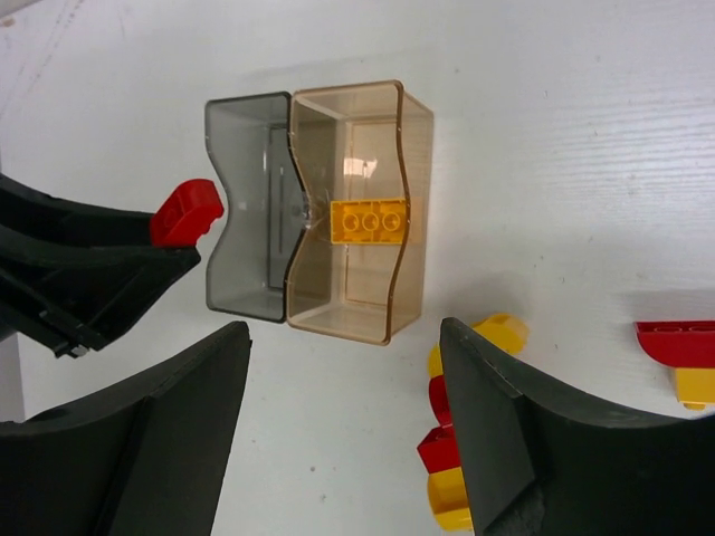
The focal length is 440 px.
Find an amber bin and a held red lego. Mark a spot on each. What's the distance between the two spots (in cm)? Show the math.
Amber bin: at (358, 285), depth ≈ 35.5 cm
Held red lego: at (184, 213), depth ≈ 28.4 cm
Offset across the image ≈ 12.1 cm
Depth offset = 35.5 − 28.4 = 7.1 cm
Total distance = √(offset across the image² + depth offset²) = √(12.1² + 7.1²) = 14.0 cm
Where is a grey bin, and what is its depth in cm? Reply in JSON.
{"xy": [240, 262], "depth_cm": 37.3}
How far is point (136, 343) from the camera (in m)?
0.506
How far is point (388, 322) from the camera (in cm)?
27.3
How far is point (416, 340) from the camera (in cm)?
33.5
